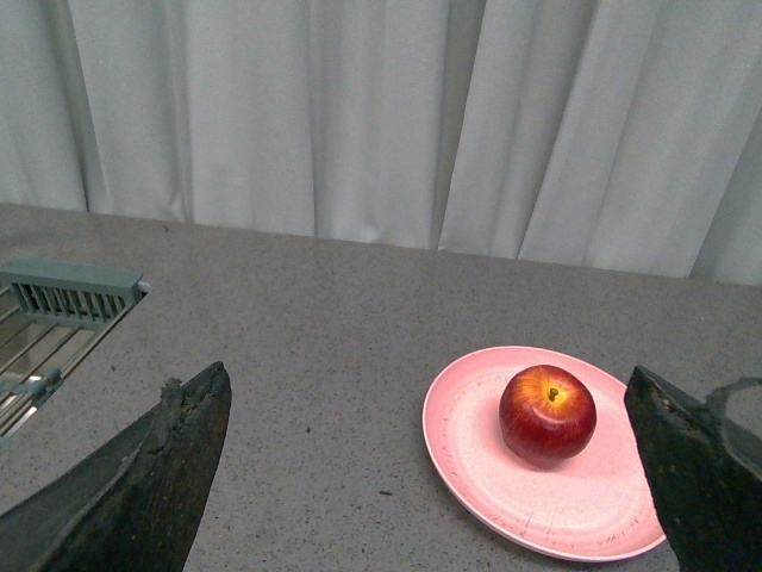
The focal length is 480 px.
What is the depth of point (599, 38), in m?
0.56
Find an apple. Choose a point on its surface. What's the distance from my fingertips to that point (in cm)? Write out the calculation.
Where the fingertips would meet: pixel (428, 379), depth ≈ 10.2 cm
Apple: pixel (549, 417), depth ≈ 38.4 cm
Forward = object depth - fingertip depth = 38.4 - 10.2 = 28.2 cm
Right of the fingertips ≈ 12.7 cm
Down from the fingertips ≈ 8.2 cm
Straight-line distance = √(forward² + right² + down²) = √(28.2² + 12.7² + 8.2²) = 32.0 cm
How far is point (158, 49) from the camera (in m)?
0.67
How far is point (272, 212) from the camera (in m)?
0.77
